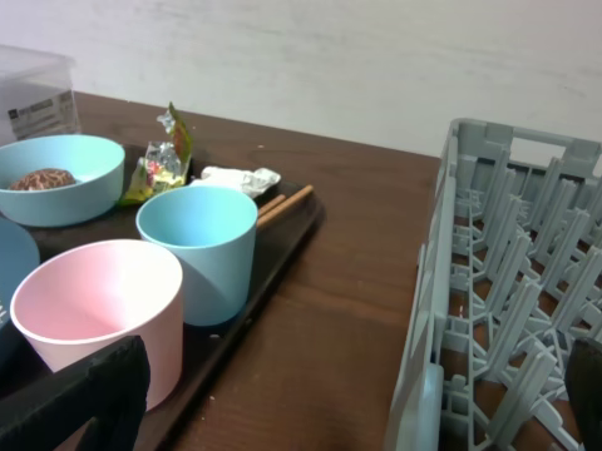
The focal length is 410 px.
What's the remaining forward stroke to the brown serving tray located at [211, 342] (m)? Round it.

Around 0.15 m

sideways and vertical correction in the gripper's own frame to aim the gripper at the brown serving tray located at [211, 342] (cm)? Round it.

Left 11 cm, down 12 cm

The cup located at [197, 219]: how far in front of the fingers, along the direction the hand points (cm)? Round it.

Around 21 cm

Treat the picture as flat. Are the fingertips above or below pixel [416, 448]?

Above

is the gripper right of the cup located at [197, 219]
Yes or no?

Yes

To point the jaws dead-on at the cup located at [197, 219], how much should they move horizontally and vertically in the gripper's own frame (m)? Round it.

Left 0.13 m, down 0.05 m

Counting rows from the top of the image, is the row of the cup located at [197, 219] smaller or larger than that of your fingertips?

Smaller

